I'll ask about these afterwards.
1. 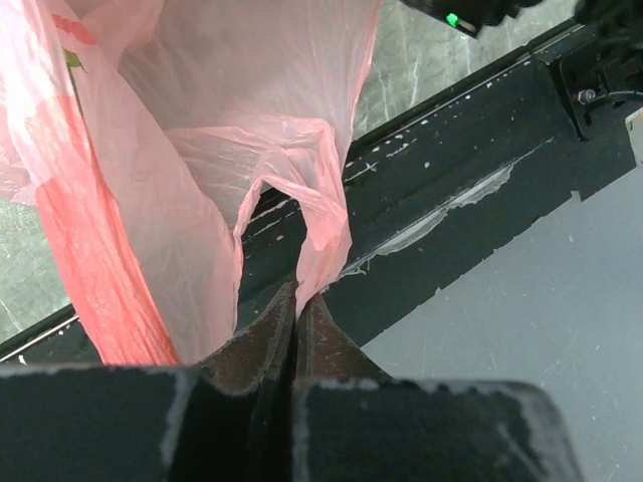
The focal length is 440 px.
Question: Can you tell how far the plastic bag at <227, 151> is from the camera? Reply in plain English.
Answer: Approximately 10.1 in.

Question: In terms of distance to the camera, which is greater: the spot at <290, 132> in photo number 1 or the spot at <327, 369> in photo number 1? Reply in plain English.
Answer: The spot at <290, 132> in photo number 1, by depth.

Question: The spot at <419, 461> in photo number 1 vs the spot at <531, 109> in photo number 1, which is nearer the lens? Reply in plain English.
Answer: the spot at <419, 461> in photo number 1

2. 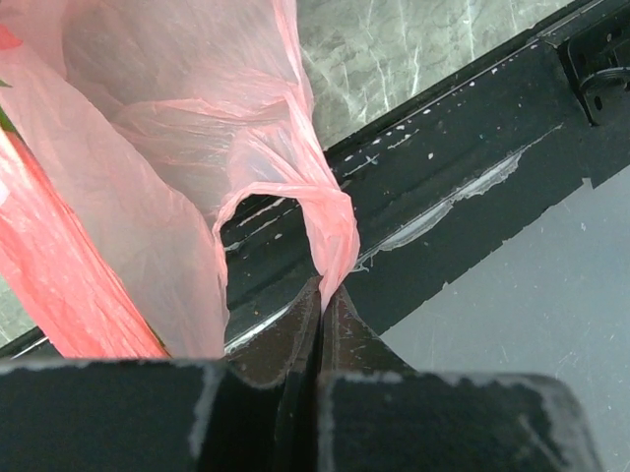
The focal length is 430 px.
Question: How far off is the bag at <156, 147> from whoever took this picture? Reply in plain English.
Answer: Roughly 9.8 in from the viewpoint.

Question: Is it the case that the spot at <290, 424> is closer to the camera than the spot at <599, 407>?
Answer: yes

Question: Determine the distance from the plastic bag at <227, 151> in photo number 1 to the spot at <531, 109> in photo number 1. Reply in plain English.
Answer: That's roughly 9.3 in.

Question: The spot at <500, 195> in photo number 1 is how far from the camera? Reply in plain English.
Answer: 12.9 in or so.

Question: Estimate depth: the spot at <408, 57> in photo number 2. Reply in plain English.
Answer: Estimated at 11.0 in.

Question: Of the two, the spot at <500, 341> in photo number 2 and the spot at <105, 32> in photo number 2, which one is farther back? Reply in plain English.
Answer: Probably the spot at <500, 341> in photo number 2.

